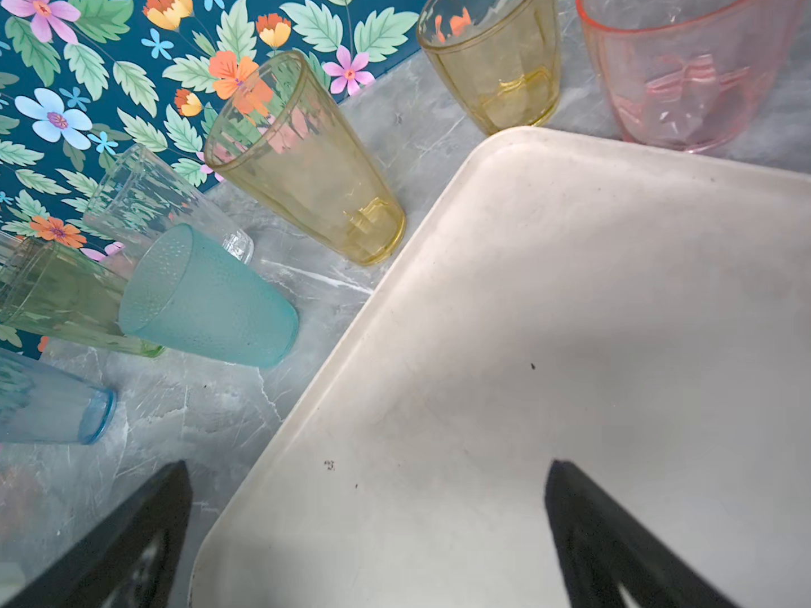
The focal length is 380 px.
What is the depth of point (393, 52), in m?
0.449
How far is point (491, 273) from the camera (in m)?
0.246
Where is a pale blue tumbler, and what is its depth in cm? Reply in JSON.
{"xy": [199, 305], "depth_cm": 25.0}
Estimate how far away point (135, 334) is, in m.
0.244
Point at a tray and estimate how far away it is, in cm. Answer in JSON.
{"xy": [624, 307], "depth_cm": 19.4}
